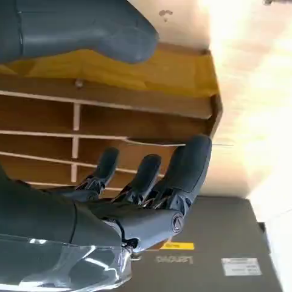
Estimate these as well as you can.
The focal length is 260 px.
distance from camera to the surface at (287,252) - 0.59 metres
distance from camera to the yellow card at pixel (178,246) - 0.44 metres
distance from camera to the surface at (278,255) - 0.62 metres
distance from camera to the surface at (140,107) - 0.18 metres
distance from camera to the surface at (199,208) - 0.50 metres
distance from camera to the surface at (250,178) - 0.46 metres
